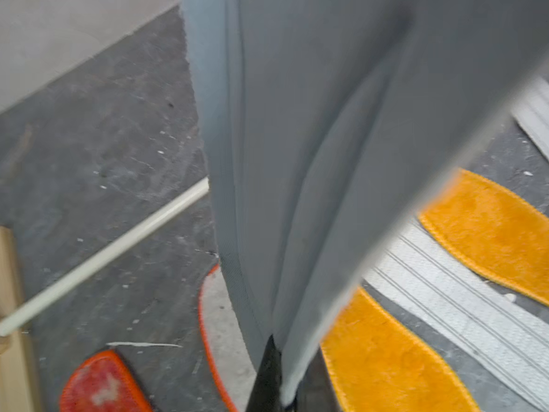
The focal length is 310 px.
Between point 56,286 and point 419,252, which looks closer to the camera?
point 419,252

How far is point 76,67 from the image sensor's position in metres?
0.46

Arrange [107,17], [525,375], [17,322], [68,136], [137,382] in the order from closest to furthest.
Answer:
[525,375] → [137,382] → [17,322] → [68,136] → [107,17]

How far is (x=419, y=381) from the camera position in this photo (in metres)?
0.23

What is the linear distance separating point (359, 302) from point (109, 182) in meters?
0.30

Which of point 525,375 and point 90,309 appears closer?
point 525,375

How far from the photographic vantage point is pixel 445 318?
0.25m

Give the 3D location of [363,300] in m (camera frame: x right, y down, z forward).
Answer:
(0.074, 0.071, 0.260)

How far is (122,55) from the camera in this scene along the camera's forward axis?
17.86 inches

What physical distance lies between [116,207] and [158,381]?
17.3cm

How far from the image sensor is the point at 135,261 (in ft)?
1.07

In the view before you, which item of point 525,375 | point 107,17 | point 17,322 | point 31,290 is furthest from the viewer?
point 107,17

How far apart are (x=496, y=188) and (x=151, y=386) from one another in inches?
13.40

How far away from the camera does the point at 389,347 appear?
0.803 feet

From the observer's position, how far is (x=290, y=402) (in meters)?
0.07

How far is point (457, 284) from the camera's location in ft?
0.83

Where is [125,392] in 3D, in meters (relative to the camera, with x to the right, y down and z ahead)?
(-0.121, 0.141, 0.278)

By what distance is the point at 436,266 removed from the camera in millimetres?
262

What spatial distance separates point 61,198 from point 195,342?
0.756 feet

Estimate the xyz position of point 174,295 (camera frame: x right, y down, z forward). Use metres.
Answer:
(-0.091, 0.076, 0.305)

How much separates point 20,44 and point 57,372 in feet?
1.31

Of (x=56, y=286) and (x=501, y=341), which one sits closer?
(x=501, y=341)

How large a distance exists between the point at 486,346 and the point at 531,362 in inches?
1.17
